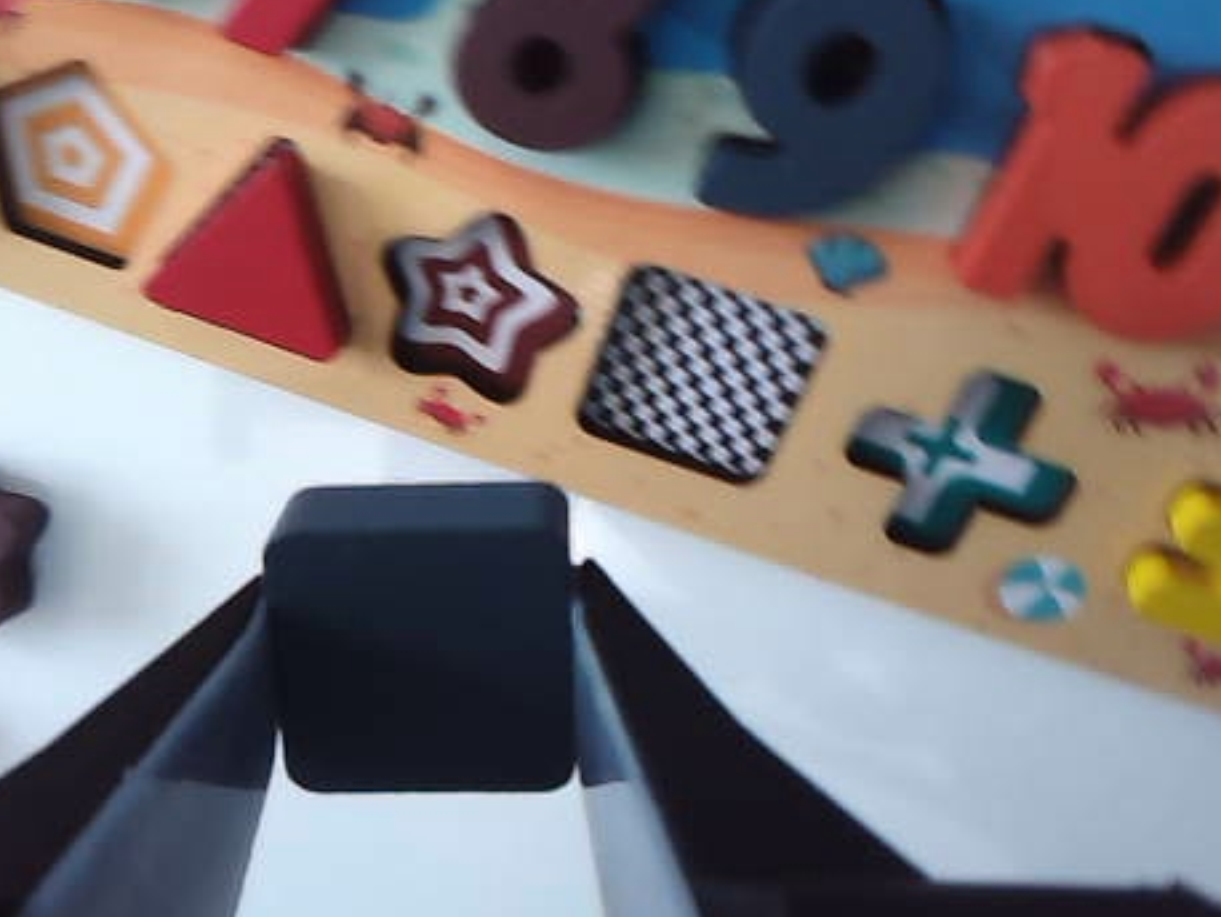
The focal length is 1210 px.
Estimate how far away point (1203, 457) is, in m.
0.196
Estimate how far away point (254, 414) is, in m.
0.238
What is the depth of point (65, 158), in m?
0.217
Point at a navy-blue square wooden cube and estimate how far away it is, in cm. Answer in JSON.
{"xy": [417, 601], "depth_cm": 11.1}
